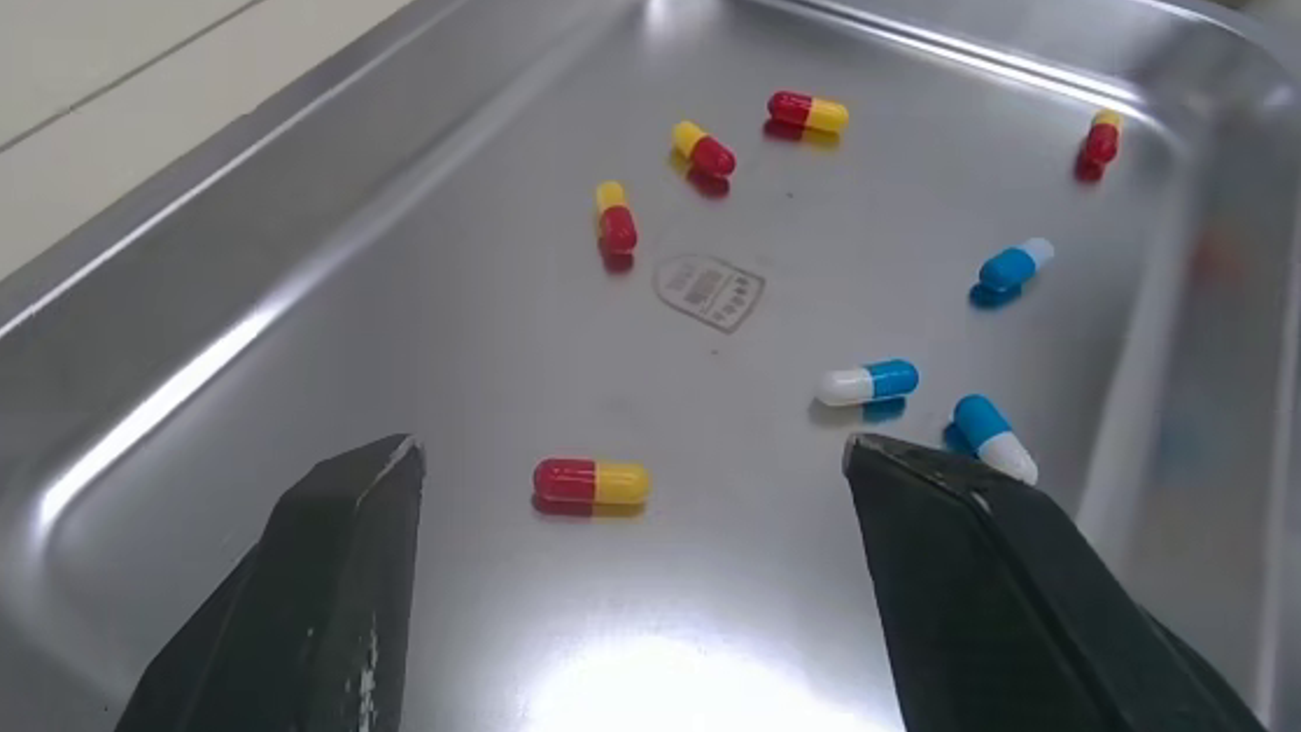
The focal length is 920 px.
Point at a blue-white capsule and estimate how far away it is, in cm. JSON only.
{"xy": [894, 376], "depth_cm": 17.6}
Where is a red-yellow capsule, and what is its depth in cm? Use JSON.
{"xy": [614, 217], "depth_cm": 20.6}
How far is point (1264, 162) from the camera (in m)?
0.210
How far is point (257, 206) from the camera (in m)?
0.188
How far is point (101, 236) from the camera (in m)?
0.167
